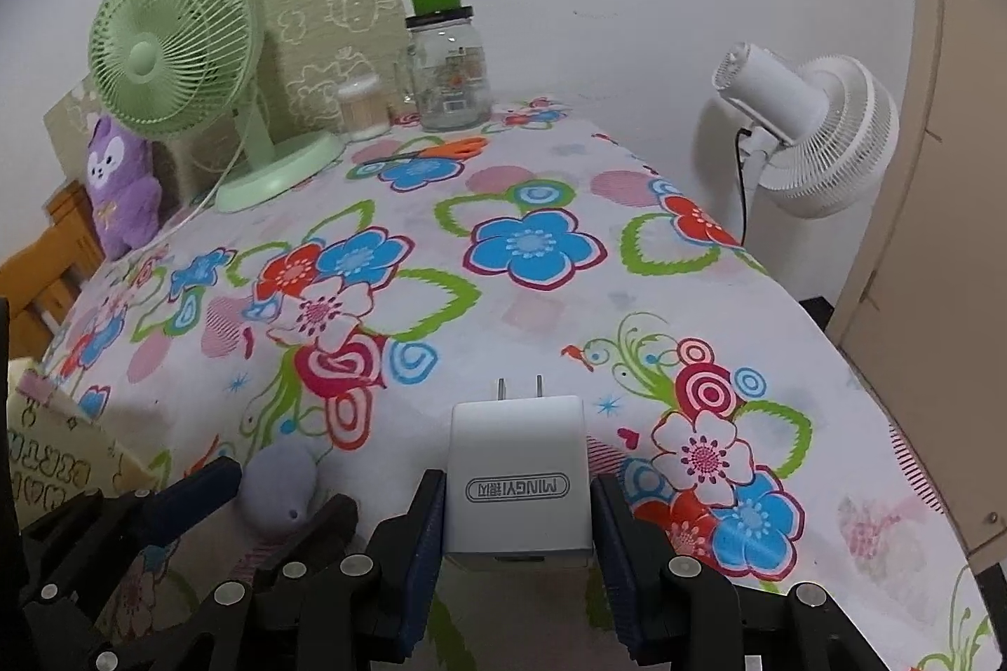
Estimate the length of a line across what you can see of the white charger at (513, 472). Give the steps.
True size ≈ 3.7 cm
Opposite edges: (447, 474), (587, 471)
Size in the image = sqrt((587 - 447)^2 + (474 - 471)^2) = 140 px
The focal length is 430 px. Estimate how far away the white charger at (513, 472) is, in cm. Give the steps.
Depth = focal length * true size / size in the image = 430 * 3.7 / 140 = 11.4 cm
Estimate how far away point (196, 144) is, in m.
0.415
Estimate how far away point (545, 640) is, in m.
0.115
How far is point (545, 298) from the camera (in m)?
0.213
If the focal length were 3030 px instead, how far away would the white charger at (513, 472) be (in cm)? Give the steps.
Depth = focal length * true size / size in the image = 3030 * 3.7 / 140 = 80.1 cm
